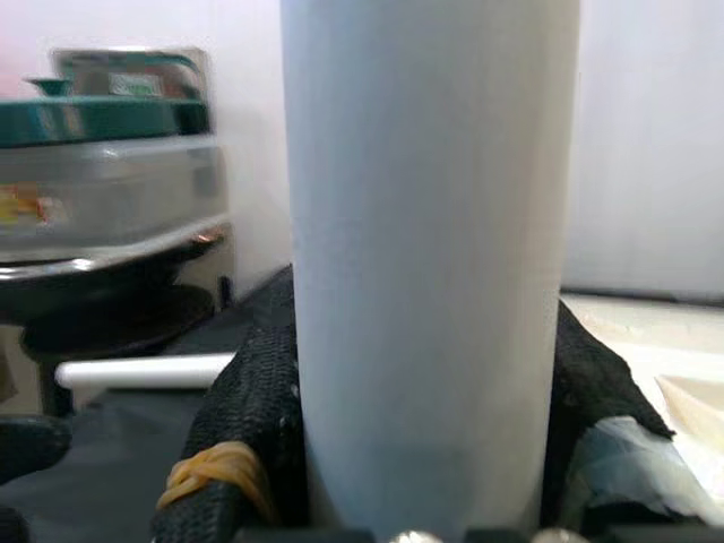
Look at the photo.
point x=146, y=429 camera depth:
41 cm.
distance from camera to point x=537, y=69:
6 cm.
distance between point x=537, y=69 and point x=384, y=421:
5 cm.
